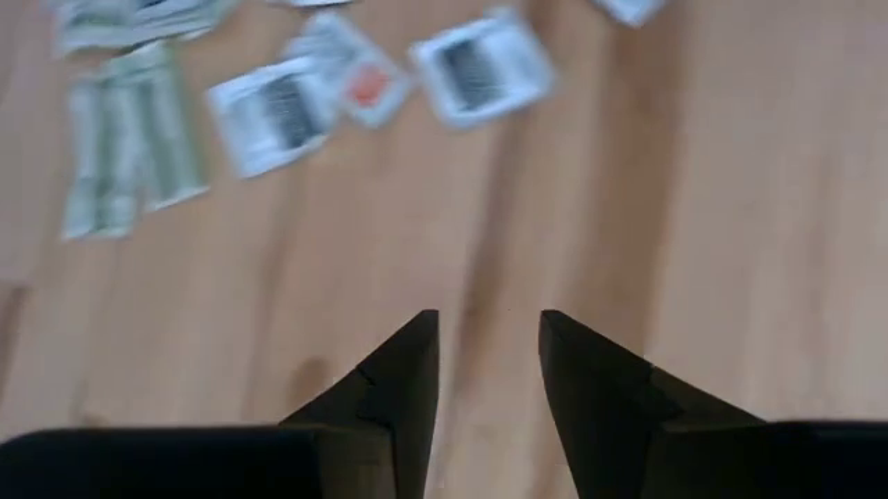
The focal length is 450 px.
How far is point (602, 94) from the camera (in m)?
0.217
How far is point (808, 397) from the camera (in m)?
0.200
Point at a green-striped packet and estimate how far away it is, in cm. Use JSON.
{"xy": [143, 71], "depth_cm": 23.1}
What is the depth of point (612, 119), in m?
0.216
